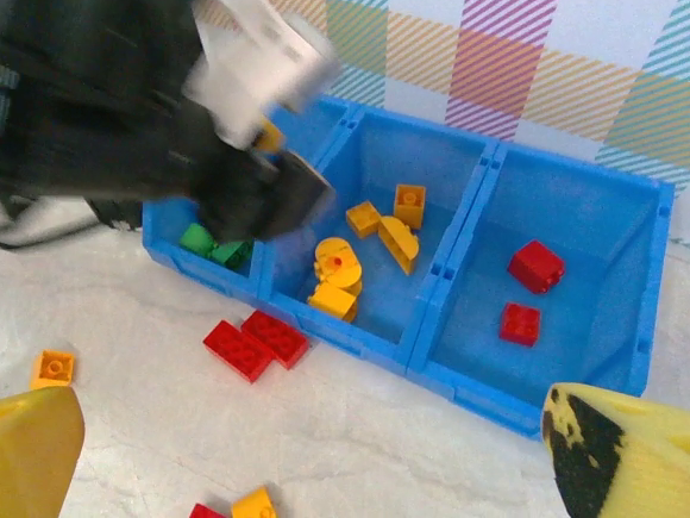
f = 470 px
Relative to the small yellow lego at pixel (363, 219), the long blue plastic three-compartment bin at pixel (426, 324) in camera depth is closer.
Considering only the image's vertical axis, the way the small yellow lego at pixel (363, 219) lies from the long blue plastic three-compartment bin at pixel (426, 324) is up.
